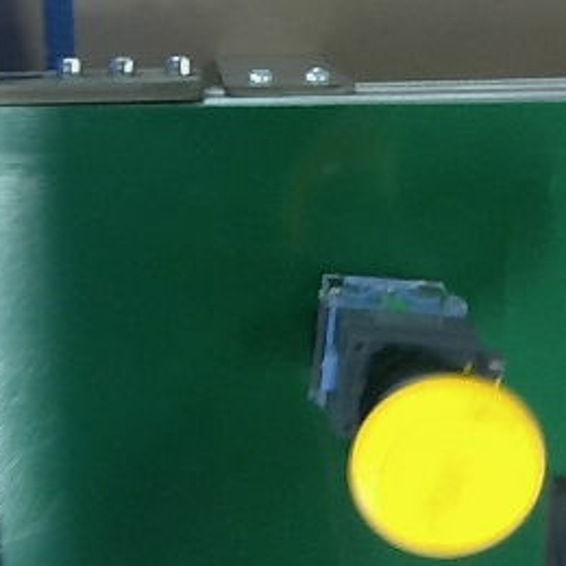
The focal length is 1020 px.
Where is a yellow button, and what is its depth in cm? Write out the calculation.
Location: (445, 471)
Endpoints: (383, 400), (512, 529)
Span in pixels = sqrt((512 - 383)^2 + (529 - 400)^2) = 182 px
True span: about 3.9 cm
Distance from the camera = focal length * true span / span in pixels = 1020 * 3.9 / 182 = 21.9 cm
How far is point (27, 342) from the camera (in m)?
0.298
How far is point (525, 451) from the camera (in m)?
0.215
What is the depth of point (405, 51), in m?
0.339
